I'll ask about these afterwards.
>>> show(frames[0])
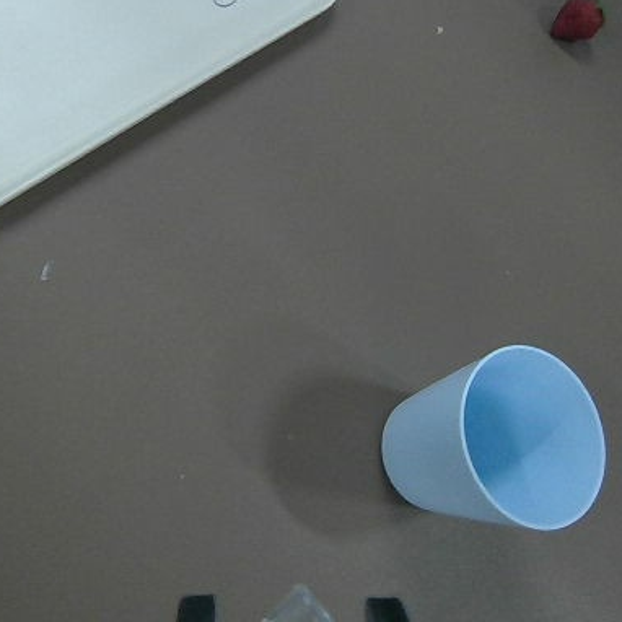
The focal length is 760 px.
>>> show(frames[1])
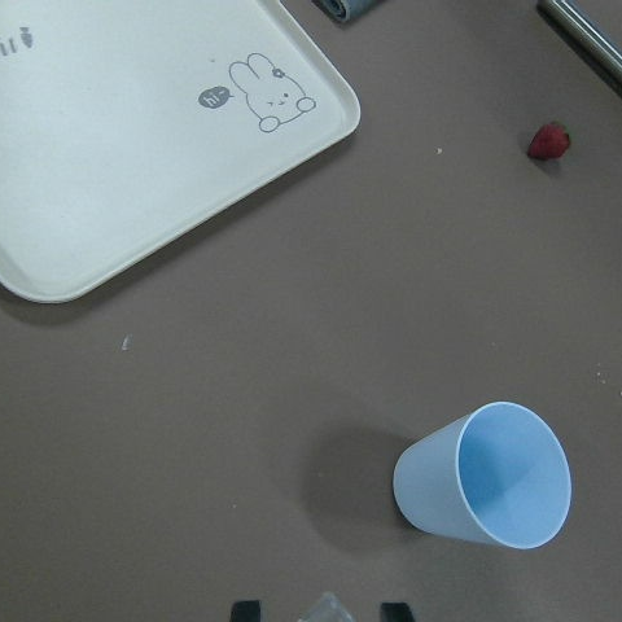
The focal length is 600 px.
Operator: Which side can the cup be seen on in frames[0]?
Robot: Right
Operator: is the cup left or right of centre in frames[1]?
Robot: Right
